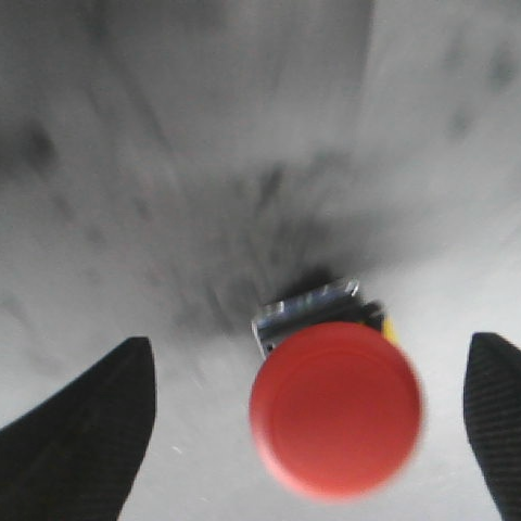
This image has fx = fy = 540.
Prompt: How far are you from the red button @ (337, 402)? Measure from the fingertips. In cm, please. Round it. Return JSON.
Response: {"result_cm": 1}

